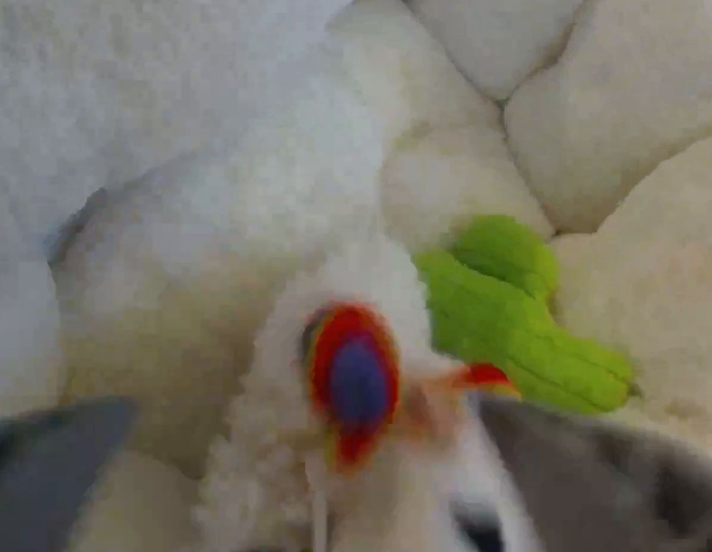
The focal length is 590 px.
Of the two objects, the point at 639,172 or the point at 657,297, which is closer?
the point at 657,297

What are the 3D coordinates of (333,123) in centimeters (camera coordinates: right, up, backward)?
(-1.0, 7.5, -28.1)

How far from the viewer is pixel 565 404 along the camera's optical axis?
0.182m

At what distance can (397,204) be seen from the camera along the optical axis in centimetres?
27.4

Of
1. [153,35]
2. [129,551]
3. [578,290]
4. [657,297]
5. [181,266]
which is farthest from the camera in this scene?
[181,266]

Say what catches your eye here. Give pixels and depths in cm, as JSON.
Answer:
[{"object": "llama", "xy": [401, 543], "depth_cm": 11.6}]

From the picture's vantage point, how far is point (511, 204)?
0.283 metres

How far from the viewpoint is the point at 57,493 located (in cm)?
9.0

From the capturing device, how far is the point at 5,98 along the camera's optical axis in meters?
0.079

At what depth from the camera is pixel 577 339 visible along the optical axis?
0.194 m

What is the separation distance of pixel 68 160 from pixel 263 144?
16.5cm

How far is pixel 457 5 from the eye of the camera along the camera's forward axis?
32.7 centimetres

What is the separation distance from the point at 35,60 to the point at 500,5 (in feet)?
0.947

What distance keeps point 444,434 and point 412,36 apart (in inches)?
10.78

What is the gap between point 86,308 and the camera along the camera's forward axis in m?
0.232

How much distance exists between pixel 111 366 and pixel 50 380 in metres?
0.044

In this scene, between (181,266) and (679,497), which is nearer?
(679,497)

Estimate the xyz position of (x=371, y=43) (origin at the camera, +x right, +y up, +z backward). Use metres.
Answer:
(0.011, 0.132, -0.321)
